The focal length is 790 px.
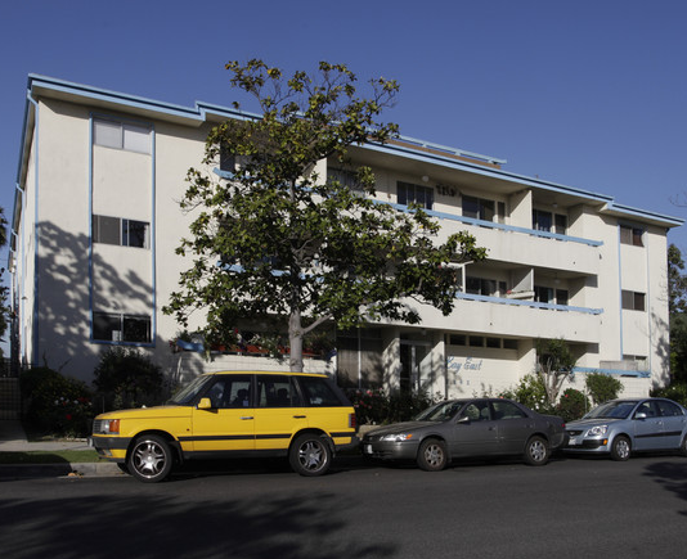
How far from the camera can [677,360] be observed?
3884 cm

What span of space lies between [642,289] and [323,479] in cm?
2646

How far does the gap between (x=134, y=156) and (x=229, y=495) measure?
15016 mm

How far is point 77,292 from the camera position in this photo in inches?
866

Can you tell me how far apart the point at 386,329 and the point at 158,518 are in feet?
62.6

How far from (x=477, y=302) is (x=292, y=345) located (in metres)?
12.4

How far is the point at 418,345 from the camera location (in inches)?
1120

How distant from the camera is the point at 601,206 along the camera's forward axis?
34.0 meters

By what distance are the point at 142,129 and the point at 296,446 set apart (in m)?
13.7

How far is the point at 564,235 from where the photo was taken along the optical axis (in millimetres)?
31542

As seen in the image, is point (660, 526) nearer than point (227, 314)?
Yes

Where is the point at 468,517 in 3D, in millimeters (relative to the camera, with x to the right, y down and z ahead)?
(1480, 2808, 9295)

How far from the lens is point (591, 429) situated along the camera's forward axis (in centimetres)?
1763

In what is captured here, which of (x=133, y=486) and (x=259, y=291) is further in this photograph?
(x=259, y=291)

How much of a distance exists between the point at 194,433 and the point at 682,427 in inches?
478

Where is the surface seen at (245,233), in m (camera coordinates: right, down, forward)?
(-2.00, -0.94, 16.10)

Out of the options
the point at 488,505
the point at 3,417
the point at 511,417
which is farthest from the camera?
the point at 3,417

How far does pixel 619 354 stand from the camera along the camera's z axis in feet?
111

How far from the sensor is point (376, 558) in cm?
711

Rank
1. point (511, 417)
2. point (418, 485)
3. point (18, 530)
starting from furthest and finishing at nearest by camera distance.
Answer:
point (511, 417)
point (418, 485)
point (18, 530)

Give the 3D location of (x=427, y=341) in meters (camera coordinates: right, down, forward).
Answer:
(3.04, 2.23, 28.58)

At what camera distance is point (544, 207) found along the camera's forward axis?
3374cm

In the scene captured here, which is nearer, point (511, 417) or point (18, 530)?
point (18, 530)
